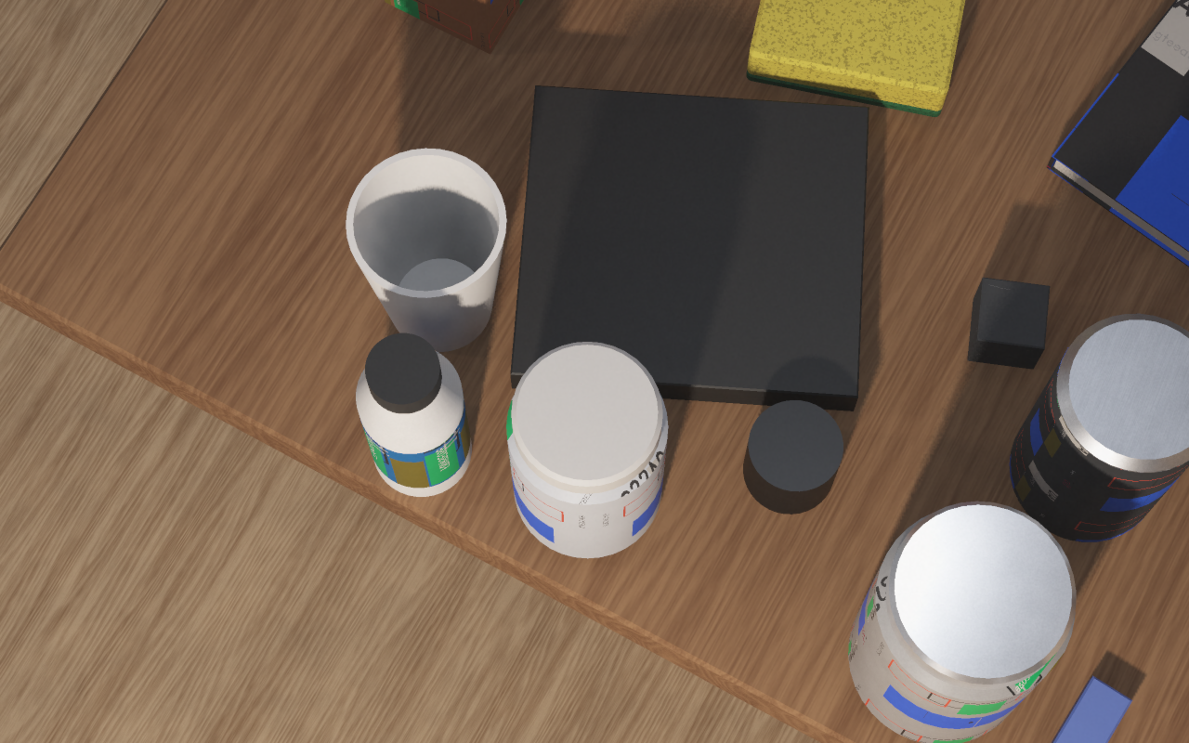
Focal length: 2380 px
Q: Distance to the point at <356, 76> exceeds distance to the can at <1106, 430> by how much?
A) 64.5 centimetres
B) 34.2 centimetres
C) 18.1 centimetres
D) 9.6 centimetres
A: C
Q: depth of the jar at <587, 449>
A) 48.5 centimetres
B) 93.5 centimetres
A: B
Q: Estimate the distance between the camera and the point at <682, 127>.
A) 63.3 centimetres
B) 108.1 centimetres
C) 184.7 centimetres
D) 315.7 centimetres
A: B
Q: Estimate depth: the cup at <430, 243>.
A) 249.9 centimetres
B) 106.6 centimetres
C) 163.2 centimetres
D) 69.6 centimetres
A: B
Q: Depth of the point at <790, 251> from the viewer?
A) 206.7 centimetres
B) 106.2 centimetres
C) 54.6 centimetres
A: B
